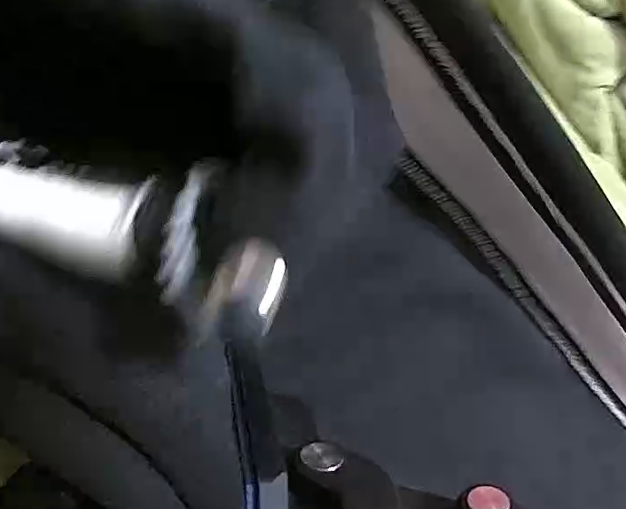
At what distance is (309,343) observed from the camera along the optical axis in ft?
0.52

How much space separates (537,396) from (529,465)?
0.097 feet

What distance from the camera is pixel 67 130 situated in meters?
0.10

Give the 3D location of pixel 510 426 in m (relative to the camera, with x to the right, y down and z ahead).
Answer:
(0.079, 0.067, 0.197)

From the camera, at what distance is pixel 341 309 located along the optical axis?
171mm

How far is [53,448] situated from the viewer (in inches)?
2.82

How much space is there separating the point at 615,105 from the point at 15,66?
0.62 metres

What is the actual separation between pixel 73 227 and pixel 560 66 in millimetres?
551

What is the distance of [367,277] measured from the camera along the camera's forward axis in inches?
7.22

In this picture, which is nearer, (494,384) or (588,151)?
(494,384)

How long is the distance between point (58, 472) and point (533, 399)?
0.19 metres

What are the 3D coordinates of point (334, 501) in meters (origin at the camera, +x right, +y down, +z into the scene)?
(0.004, 0.035, 0.072)

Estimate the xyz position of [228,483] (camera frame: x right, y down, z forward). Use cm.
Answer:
(-1.2, 3.6, 7.9)

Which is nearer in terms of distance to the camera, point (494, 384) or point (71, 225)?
point (71, 225)

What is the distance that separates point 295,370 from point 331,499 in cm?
7.7

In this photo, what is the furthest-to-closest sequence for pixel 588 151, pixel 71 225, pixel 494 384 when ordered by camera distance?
1. pixel 588 151
2. pixel 494 384
3. pixel 71 225

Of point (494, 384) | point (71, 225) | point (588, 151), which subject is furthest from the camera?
point (588, 151)

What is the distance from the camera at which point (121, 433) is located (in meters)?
0.08

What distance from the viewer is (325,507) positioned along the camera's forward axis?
0.07m

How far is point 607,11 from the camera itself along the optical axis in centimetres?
47.8

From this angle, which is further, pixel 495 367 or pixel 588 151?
pixel 588 151

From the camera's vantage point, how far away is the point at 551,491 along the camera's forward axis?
7.86 inches

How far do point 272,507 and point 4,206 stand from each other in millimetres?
66
